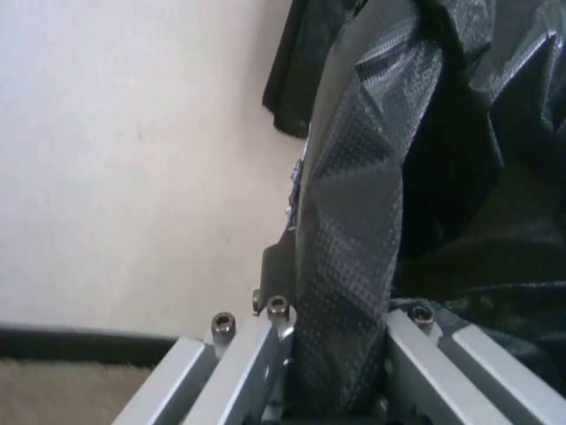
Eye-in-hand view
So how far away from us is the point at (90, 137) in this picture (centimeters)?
33.2
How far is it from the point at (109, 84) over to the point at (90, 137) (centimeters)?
5.7
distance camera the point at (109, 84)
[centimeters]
30.9
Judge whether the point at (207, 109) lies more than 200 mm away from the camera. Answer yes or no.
Yes.
